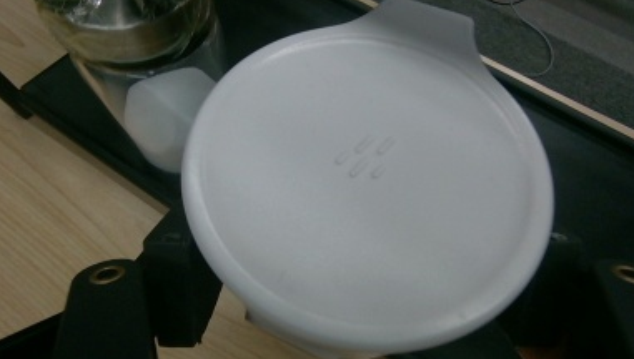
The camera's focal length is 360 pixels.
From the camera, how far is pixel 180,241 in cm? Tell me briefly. Estimated at 6.8 centimetres.
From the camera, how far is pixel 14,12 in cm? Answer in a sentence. That's 25.5 centimetres.
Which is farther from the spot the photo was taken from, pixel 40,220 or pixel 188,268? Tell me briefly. Probably pixel 40,220.
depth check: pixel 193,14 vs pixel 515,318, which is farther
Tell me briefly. Pixel 193,14, by depth.
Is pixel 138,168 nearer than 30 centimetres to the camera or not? yes
